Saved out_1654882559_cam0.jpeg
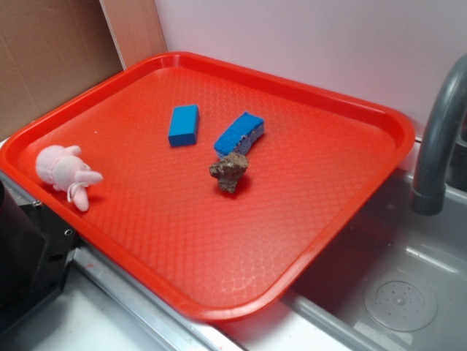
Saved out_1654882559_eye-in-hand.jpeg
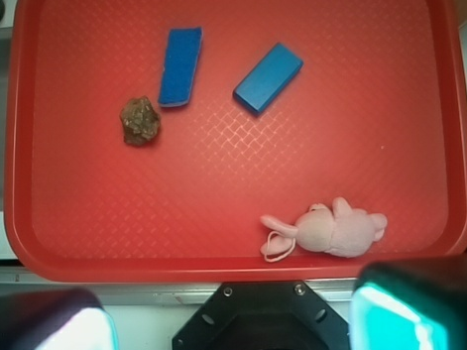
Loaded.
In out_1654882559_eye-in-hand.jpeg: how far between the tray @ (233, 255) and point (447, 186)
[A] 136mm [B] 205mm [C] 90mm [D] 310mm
B

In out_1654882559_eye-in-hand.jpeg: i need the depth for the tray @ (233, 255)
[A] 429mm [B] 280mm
B

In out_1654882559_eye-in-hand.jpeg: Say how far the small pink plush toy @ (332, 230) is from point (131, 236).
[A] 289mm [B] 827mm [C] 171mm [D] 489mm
C

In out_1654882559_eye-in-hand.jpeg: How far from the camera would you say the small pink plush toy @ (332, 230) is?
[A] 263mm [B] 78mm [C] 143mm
A

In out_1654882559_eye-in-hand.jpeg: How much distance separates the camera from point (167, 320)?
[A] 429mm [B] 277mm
B

